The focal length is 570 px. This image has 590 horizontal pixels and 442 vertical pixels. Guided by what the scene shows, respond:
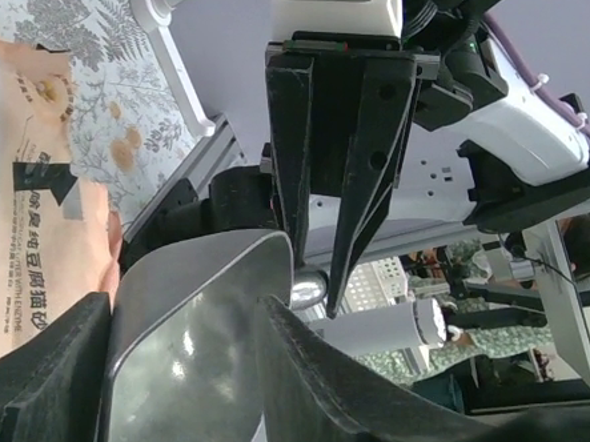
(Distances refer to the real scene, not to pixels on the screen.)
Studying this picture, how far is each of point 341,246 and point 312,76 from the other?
0.082 meters

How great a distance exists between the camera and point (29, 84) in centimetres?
33.9

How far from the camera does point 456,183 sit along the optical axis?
0.595m

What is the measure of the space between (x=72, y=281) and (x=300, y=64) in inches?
8.18

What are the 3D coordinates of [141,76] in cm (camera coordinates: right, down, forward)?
(-19.7, -18.6, 71.4)

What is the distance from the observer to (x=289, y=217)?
28.8cm

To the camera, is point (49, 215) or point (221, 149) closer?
point (49, 215)

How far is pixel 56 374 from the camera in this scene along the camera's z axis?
8.3 cm

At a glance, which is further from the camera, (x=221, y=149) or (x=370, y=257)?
(x=370, y=257)

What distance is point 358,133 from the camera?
0.905 ft

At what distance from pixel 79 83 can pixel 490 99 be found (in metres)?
0.406

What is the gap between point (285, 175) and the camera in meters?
0.286

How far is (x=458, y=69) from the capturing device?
380 mm

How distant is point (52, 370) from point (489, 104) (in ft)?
1.250

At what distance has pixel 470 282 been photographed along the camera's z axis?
1532mm

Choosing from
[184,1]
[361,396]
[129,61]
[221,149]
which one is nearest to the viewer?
[361,396]

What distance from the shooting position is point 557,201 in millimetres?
563

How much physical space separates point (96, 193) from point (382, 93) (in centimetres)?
24.1

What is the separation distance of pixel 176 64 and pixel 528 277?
76.1 cm

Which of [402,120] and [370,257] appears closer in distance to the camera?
[402,120]

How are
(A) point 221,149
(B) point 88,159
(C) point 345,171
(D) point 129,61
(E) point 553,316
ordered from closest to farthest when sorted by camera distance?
(C) point 345,171 < (B) point 88,159 < (D) point 129,61 < (A) point 221,149 < (E) point 553,316

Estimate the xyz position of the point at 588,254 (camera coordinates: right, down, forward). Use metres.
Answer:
(0.525, 0.062, 1.154)

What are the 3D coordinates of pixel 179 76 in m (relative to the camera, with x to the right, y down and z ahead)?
(-0.160, -0.199, 0.772)
